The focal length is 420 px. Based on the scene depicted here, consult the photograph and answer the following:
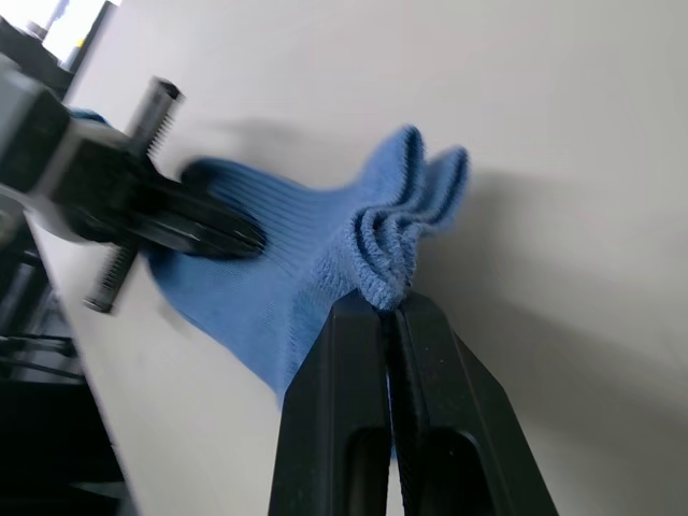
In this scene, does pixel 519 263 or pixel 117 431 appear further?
pixel 117 431

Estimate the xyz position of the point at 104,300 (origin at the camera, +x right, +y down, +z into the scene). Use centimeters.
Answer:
(-12.5, 2.2, 22.0)

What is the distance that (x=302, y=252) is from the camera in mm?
171

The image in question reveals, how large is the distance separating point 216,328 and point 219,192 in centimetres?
7.1

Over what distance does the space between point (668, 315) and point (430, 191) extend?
0.065 m

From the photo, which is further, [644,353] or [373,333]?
[644,353]

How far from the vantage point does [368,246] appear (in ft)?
0.303

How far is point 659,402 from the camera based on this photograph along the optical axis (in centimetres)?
9.5

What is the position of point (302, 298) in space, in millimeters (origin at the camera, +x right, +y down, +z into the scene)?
(-13, 13, 137)

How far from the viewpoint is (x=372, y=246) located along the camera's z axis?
92 millimetres

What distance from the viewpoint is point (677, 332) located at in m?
0.097

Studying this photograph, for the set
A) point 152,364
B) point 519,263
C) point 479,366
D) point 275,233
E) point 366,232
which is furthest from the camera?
point 152,364

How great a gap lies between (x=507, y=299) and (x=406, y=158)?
0.164 ft

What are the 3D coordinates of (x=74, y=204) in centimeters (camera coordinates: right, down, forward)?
(-12.4, -2.5, 19.4)

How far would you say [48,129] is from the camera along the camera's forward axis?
171 mm

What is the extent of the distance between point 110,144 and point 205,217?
0.058 meters

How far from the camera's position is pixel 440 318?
7.5cm

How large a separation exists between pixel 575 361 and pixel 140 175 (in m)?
0.199

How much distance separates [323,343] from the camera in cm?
7.1

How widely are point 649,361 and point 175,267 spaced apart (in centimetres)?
21.0

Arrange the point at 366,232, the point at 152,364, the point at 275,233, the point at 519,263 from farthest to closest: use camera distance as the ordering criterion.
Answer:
the point at 152,364 > the point at 275,233 > the point at 519,263 > the point at 366,232

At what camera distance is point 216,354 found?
201 mm

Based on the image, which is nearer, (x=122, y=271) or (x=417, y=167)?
(x=417, y=167)
